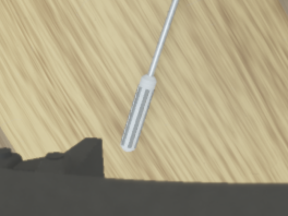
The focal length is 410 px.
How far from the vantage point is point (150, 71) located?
12.50 inches

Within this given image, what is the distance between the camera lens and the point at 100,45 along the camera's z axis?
33.1 cm

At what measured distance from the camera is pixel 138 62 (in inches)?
12.91

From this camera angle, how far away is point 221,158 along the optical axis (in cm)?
33.3

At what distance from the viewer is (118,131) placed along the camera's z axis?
13.62 inches

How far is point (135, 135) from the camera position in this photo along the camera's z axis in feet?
1.09

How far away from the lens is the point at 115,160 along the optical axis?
0.35 meters

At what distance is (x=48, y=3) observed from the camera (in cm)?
33.2
